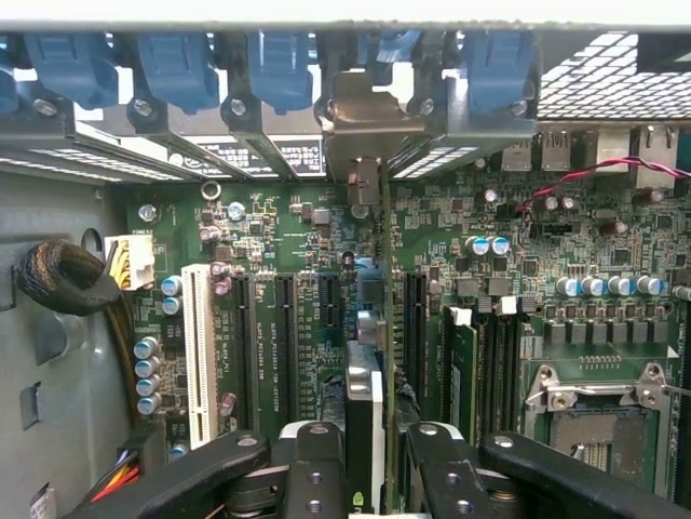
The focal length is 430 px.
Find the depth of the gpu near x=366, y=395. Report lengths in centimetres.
13.4

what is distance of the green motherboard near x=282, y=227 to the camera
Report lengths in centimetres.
20.3

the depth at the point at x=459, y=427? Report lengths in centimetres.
19.7

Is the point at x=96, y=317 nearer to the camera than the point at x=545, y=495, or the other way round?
point at x=545, y=495

